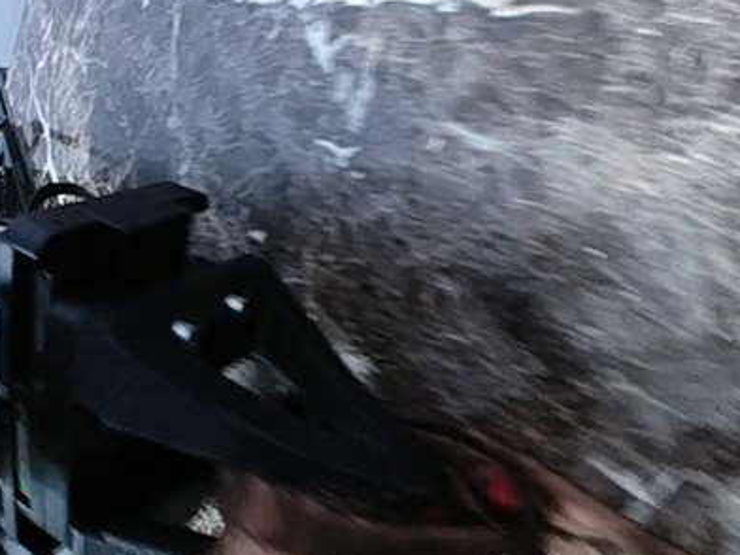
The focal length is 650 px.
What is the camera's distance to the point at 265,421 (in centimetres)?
12.8

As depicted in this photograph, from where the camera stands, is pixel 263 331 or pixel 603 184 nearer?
pixel 603 184

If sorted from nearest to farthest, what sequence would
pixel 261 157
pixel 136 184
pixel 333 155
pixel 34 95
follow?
pixel 333 155 → pixel 261 157 → pixel 136 184 → pixel 34 95

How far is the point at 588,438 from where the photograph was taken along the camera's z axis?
0.416 ft

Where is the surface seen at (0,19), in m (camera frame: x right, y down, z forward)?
(-0.369, -0.263, 0.542)

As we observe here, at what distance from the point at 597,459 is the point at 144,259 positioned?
114mm

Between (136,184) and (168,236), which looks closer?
(168,236)

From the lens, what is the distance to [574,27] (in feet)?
0.419

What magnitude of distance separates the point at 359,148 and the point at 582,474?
0.104 m

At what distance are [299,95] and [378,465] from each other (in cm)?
11.9

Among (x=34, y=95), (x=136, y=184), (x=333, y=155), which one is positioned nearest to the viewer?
(x=333, y=155)

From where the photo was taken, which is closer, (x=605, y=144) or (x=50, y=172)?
(x=605, y=144)

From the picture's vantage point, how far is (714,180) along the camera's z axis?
4.24 inches

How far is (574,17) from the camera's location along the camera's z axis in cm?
12.8

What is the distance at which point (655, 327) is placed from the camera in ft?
0.383

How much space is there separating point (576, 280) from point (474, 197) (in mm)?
33

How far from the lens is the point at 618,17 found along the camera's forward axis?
120 mm

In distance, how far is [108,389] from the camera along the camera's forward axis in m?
0.123

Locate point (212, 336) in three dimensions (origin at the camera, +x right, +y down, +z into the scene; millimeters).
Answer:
(-37, 14, 150)

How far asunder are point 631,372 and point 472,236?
1.94 inches

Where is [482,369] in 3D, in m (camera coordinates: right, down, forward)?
(0.026, 0.021, 0.147)

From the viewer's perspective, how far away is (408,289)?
16.4 centimetres

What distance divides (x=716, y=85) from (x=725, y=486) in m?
0.074
